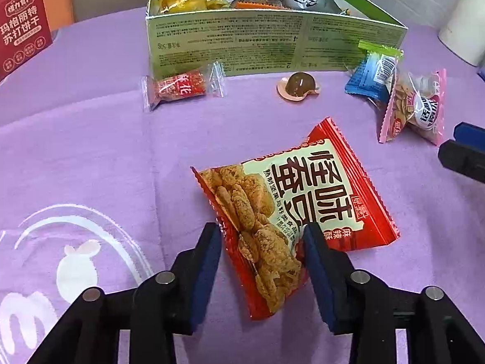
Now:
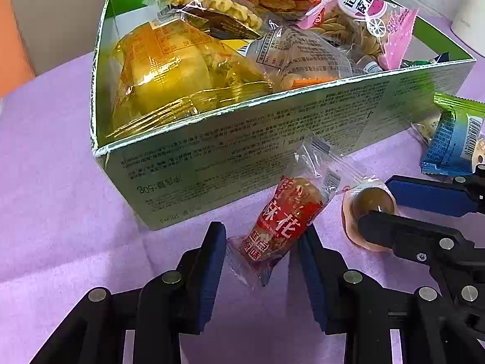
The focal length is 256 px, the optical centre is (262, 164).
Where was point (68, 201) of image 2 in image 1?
[107, 73]
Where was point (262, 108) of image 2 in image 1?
[222, 13]
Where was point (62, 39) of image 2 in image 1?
[107, 4]
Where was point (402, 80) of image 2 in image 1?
[316, 19]
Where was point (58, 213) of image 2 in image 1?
[99, 78]
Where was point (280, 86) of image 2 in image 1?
[236, 11]
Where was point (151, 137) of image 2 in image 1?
[172, 15]
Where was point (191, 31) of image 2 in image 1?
out of view
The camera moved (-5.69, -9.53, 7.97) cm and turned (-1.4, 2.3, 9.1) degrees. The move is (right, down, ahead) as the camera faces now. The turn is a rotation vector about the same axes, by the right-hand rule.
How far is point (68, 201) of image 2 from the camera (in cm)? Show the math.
Same point in image 1: (107, 73)
Lens distortion: too large to triangulate
Estimated depth ≈ 12.7 cm
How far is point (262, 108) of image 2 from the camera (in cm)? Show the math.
Same point in image 1: (222, 13)
Lens distortion: too large to triangulate
Estimated depth ≈ 8.9 cm
